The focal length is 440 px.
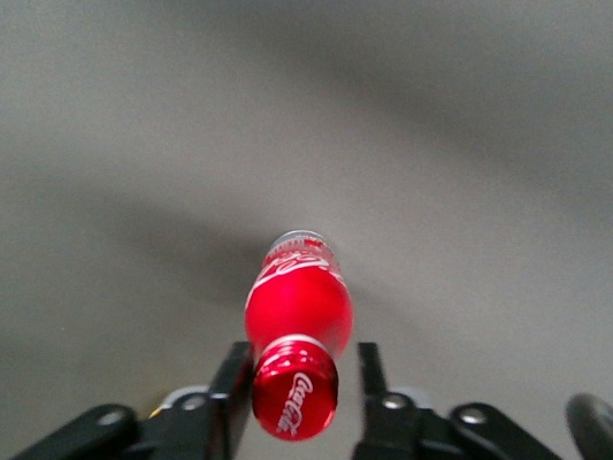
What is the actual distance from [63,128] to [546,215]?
349 millimetres

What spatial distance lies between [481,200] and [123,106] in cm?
26.0

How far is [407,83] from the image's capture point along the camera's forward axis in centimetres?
30.7

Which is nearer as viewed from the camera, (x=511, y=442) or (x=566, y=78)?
(x=511, y=442)

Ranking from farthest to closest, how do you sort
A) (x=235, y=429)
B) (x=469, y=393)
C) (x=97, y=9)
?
(x=469, y=393)
(x=97, y=9)
(x=235, y=429)

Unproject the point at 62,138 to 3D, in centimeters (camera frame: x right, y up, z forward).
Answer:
(-16.4, 6.2, 30.2)

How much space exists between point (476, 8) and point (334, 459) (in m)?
0.345

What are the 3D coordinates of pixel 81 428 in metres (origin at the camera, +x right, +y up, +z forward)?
(-0.051, -0.045, 0.104)

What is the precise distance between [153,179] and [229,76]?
0.289ft

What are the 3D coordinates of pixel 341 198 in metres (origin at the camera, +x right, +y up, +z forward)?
(0.025, 0.023, 0.315)

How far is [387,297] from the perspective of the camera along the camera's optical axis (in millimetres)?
325

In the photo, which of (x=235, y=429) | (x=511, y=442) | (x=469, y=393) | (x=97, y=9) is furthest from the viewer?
(x=469, y=393)

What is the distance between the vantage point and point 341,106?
308mm

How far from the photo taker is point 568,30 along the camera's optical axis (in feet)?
1.010

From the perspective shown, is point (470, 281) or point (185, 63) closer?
point (185, 63)

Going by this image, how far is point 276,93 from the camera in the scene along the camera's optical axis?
305 millimetres

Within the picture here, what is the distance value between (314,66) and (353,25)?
0.039 metres

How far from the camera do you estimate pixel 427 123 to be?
0.312 meters

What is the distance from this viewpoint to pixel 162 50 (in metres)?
0.297

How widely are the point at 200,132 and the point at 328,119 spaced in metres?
0.089

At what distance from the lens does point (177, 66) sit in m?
0.299

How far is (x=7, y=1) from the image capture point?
28.9 centimetres

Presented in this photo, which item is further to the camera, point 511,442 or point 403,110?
point 403,110
